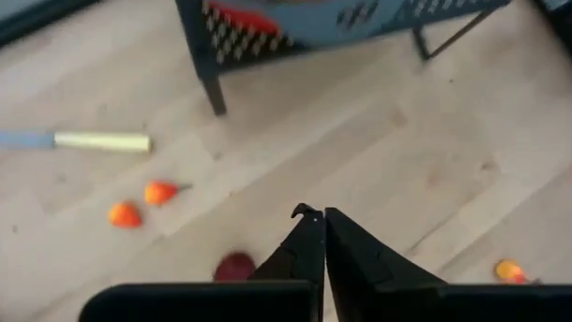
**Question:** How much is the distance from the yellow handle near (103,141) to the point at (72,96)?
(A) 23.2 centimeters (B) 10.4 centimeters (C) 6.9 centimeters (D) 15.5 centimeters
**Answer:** C

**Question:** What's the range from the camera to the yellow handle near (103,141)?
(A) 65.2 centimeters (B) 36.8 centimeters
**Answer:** B

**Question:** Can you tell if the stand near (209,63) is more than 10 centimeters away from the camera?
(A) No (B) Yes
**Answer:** B

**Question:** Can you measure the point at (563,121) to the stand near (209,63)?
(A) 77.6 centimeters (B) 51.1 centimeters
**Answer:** B

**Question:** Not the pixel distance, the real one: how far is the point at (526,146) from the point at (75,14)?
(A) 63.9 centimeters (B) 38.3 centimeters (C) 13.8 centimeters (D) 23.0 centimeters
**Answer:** A

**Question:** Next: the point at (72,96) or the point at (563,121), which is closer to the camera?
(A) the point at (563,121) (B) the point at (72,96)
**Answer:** B

